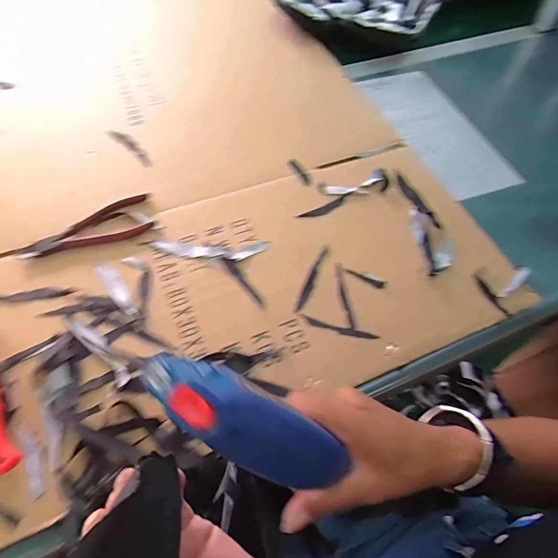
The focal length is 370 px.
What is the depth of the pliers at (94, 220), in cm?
45.3
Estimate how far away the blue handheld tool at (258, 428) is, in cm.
20.6
